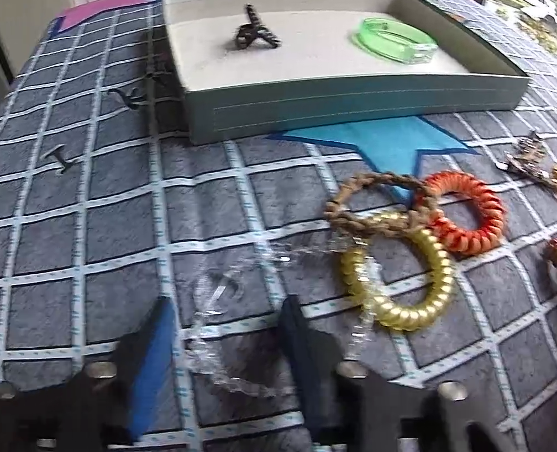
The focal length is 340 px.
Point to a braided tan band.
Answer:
(372, 194)

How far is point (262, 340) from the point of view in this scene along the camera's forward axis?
0.12 meters

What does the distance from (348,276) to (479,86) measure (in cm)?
18.8

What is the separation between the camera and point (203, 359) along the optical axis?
11.7cm

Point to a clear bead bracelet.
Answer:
(223,338)

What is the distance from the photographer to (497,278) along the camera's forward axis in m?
0.14

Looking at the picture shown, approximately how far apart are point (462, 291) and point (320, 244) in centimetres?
7.2

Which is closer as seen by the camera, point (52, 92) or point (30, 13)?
point (52, 92)

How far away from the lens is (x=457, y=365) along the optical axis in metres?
0.12

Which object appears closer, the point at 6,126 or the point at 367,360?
the point at 367,360

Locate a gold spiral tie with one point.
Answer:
[400,277]

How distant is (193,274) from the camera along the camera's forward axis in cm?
13.8

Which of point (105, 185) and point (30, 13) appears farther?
point (30, 13)

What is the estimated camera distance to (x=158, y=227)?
0.493 feet

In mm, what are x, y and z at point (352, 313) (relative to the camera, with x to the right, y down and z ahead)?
(31, 35, 132)

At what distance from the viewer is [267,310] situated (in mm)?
131

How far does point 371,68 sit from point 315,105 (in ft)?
0.33

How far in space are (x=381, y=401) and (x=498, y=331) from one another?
99mm

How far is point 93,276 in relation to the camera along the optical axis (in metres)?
0.14

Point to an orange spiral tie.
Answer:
(463,213)

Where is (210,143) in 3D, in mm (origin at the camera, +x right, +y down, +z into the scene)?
(-37, -46, 184)

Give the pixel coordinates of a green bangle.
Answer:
(397, 41)

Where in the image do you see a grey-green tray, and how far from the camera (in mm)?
[334,111], 192 mm
